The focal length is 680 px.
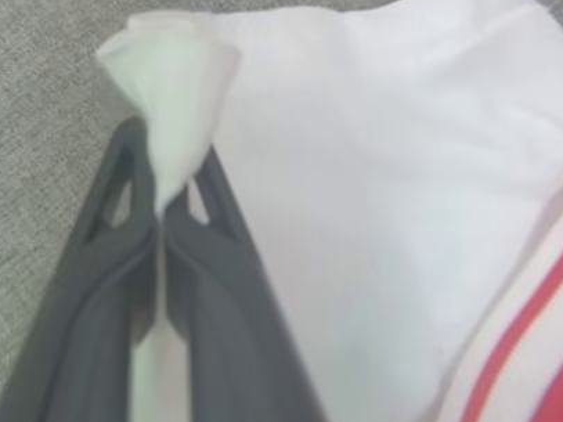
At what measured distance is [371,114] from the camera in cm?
15.4

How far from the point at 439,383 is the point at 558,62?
0.246ft

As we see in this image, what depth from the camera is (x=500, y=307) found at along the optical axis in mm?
159

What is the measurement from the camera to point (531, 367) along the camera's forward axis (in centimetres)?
15.9

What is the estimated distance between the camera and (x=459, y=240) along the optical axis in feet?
0.523

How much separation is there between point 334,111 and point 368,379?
0.193ft

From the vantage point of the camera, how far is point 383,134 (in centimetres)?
15.5

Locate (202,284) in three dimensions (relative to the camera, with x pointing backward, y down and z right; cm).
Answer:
(-7.6, 0.8, -0.9)

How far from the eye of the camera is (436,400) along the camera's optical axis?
15.9 centimetres

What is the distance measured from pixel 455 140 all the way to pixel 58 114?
0.093 m

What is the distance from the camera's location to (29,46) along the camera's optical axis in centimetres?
15.8

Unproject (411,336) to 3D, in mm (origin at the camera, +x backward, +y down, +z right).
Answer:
(-159, 27, 28)

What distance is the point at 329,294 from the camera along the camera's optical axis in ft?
0.510

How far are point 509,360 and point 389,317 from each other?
26mm

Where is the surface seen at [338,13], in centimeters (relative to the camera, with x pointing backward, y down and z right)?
(-15.9, -4.7, 1.4)

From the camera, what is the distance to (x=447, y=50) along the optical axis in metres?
0.154
